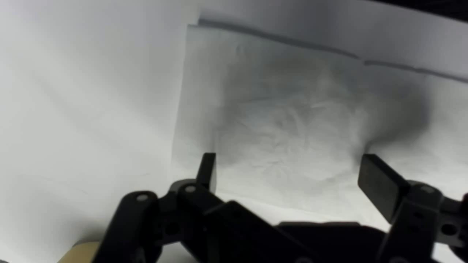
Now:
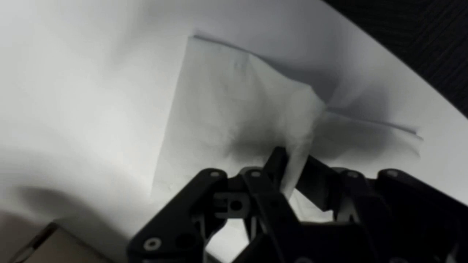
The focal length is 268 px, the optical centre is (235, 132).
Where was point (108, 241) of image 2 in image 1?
out of view
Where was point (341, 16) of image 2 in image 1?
out of view
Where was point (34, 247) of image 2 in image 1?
out of view
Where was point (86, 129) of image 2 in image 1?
[241, 191]
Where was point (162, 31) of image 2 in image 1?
[293, 101]
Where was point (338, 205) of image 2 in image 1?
on the gripper
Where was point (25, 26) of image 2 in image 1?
[181, 126]
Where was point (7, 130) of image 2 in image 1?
hidden
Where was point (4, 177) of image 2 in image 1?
hidden
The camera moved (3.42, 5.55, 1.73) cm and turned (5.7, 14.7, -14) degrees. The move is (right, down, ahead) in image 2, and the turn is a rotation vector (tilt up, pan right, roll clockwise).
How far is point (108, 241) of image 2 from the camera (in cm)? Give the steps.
In image 1: out of view, so can't triangulate
Depth: about 18.5 cm
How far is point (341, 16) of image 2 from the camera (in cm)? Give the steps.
In image 1: out of view, so can't triangulate
Depth: about 14.4 cm
